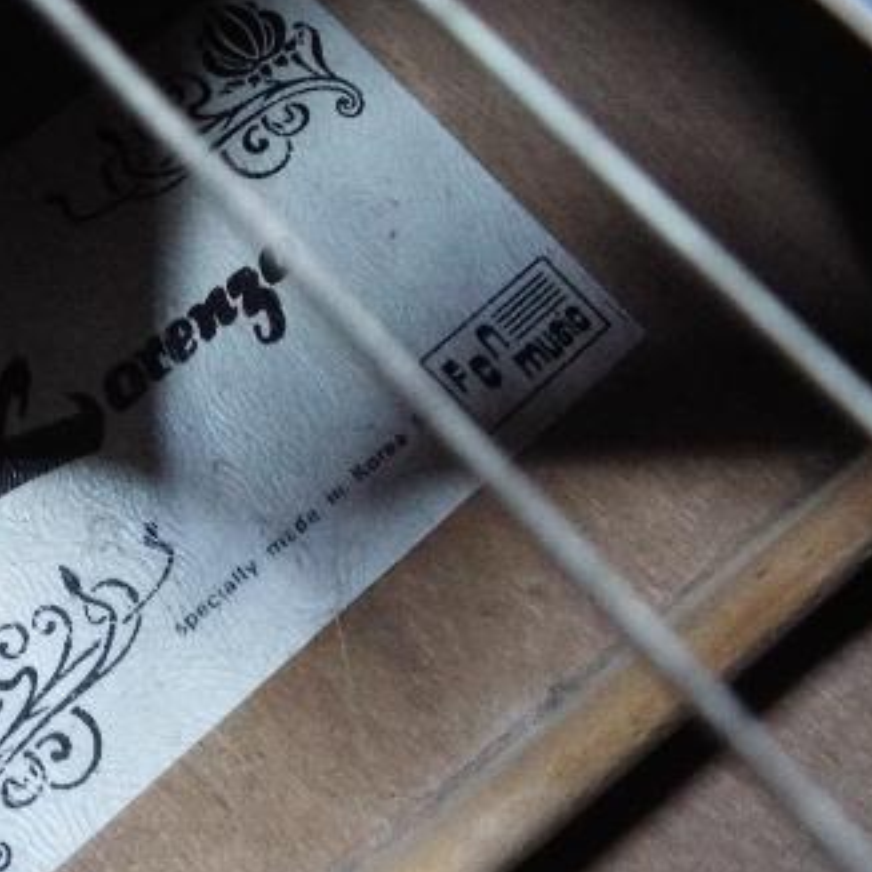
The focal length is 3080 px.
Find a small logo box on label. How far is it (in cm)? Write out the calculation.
Pixel: (516, 342)
Edges: (452, 396), (582, 294)
Size in pixels = √((582 - 452)² + (396 - 294)²) = 165 px
Actual size ≈ 1.7 cm
Depth = focal length · actual size / size in pixels = 3080 · 1.7 / 165 = 31.7 cm
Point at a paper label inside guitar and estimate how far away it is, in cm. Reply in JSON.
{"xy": [105, 444], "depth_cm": 32.3}
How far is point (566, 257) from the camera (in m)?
0.328
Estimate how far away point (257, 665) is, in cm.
31.4
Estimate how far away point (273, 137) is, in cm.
33.4
